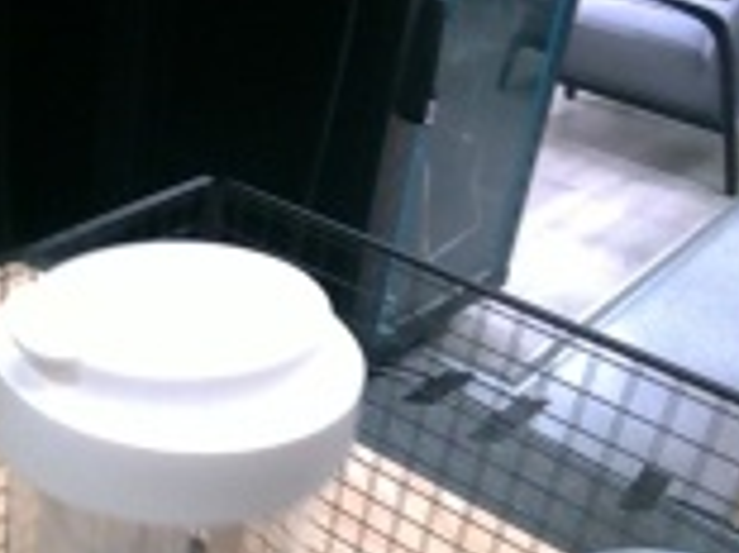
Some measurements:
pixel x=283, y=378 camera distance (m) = 0.22
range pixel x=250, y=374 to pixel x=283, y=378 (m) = 0.01
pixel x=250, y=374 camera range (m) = 0.21
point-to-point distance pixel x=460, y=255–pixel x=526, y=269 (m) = 0.46
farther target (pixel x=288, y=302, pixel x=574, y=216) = pixel x=574, y=216
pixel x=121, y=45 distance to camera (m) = 1.43
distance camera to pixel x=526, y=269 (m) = 2.37
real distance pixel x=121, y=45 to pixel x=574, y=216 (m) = 1.58
